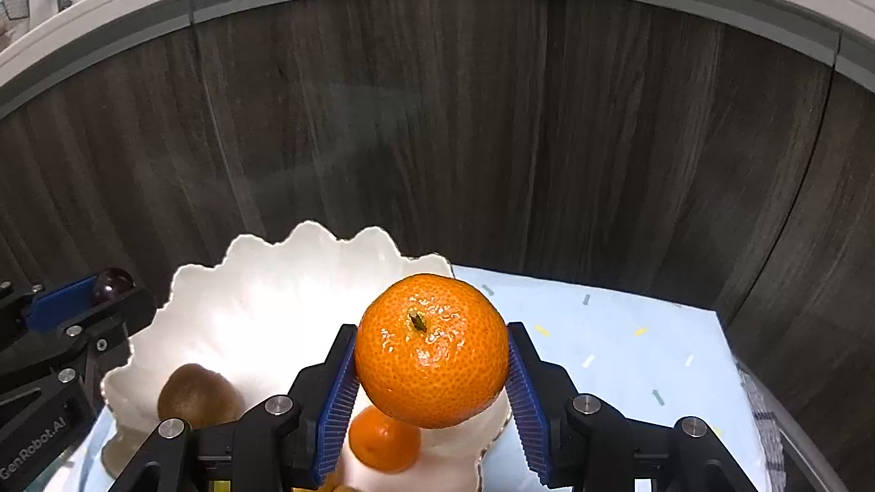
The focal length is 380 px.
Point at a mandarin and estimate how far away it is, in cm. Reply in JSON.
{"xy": [430, 348], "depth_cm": 9.0}
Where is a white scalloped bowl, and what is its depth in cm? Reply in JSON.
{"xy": [260, 315], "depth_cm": 30.2}
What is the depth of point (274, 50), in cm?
34.8
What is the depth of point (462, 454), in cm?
18.9
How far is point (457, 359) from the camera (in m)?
0.09
